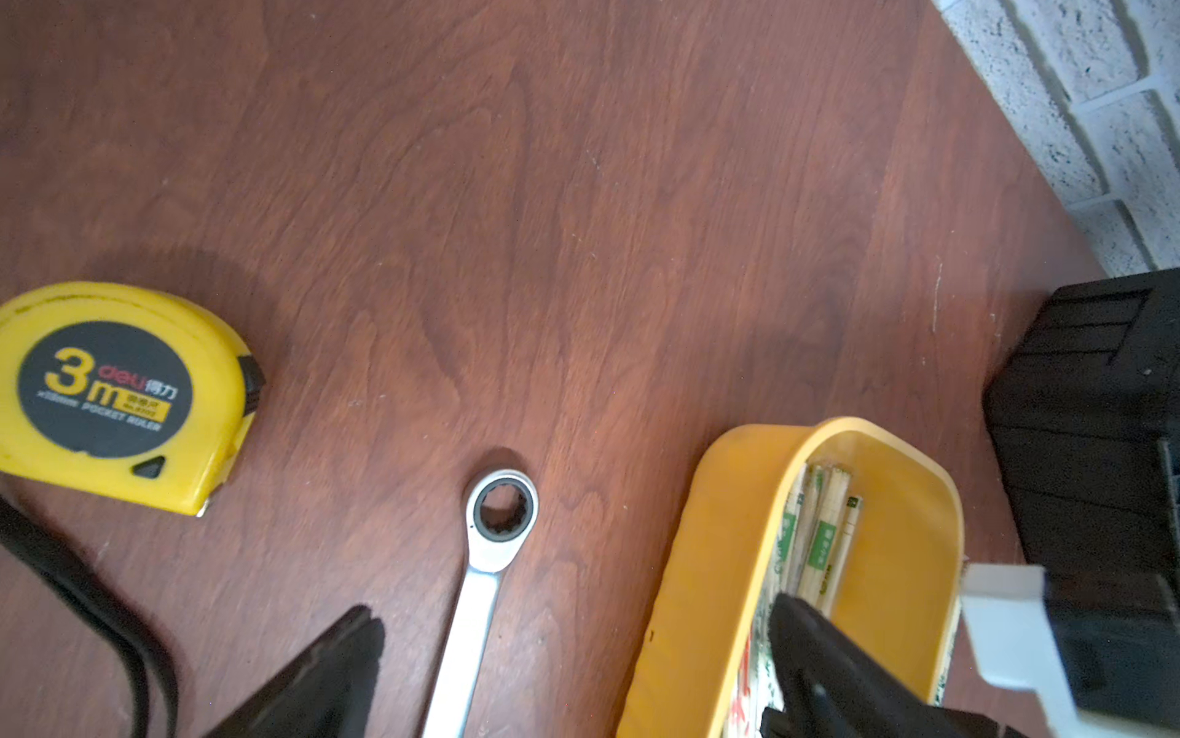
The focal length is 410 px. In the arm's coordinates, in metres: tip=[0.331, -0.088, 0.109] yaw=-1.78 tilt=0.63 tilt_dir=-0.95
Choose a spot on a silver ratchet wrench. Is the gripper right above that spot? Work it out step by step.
Silver ratchet wrench: at (484, 574)
Where the gripper would land: (492, 498)
Gap right in the picture ≈ -0.004 m
Gap up in the picture ≈ -0.031 m
Picture right, in the arm's axes = (cos(yaw), sin(yaw)) = (cos(-1.78), sin(-1.78)) = (-0.208, -0.978)
Picture up, in the arm's axes = (-sin(yaw), cos(yaw)) = (0.978, -0.208)
Move = gap right · picture right + gap up · picture up = -0.004 · (-0.208, -0.978) + (-0.031) · (0.978, -0.208) = (-0.029, 0.010) m
Target = tip + move = (0.331, -0.088) + (-0.029, 0.010) = (0.302, -0.078) m
Length of the move = √((-0.029)² + 0.010²) = 0.031 m
Lined up (within 0.02 m)? 0.031 ≥ 0.02, so no
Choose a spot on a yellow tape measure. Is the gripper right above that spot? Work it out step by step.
Yellow tape measure: at (114, 395)
Where the gripper would land: (492, 498)
Gap right in the picture ≈ -0.107 m
Gap up in the picture ≈ 0.045 m
Picture right, in the arm's axes = (cos(yaw), sin(yaw)) = (cos(-1.78), sin(-1.78)) = (-0.208, -0.978)
Picture up, in the arm's axes = (-sin(yaw), cos(yaw)) = (0.978, -0.208)
Move = gap right · picture right + gap up · picture up = -0.107 · (-0.208, -0.978) + 0.045 · (0.978, -0.208) = (0.066, 0.095) m
Target = tip + move = (0.331, -0.088) + (0.066, 0.095) = (0.397, 0.007) m
Length of the move = √(0.066² + 0.095²) = 0.116 m
Lined up (within 0.02 m)? 0.116 ≥ 0.02, so no
